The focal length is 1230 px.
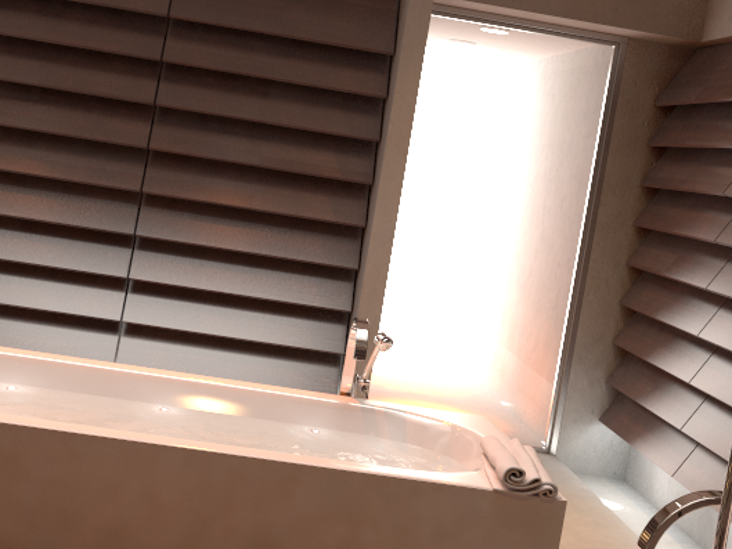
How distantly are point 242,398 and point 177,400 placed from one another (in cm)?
20

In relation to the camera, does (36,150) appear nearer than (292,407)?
No

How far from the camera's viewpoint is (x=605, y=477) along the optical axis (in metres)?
5.93

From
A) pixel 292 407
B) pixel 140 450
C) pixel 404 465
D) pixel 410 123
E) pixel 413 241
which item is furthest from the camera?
pixel 413 241

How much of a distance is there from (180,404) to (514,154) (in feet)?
8.45

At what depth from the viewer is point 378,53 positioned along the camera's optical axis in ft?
17.6

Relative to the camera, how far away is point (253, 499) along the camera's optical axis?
2.96 m

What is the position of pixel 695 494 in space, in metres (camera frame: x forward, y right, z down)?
(1.29, 0.34, 0.23)

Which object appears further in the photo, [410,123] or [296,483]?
[410,123]

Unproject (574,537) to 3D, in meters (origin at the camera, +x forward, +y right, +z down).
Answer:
(4.57, 0.76, 0.96)

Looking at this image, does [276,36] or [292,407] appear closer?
[292,407]

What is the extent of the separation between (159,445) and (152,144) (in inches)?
99.0

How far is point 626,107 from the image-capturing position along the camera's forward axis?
5.75 m

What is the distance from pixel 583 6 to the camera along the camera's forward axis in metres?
5.42

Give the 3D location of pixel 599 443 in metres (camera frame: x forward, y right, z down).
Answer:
(5.92, 1.11, 0.80)

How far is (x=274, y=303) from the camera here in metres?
5.42

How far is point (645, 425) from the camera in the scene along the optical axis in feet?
17.8

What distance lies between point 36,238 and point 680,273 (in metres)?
2.74

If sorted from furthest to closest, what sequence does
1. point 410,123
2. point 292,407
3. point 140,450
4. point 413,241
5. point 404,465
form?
point 413,241 → point 410,123 → point 292,407 → point 404,465 → point 140,450

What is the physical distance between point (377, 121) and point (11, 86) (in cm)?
158

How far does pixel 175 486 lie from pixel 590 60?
11.5ft

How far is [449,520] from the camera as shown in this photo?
302cm

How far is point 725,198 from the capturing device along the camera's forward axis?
16.5 feet
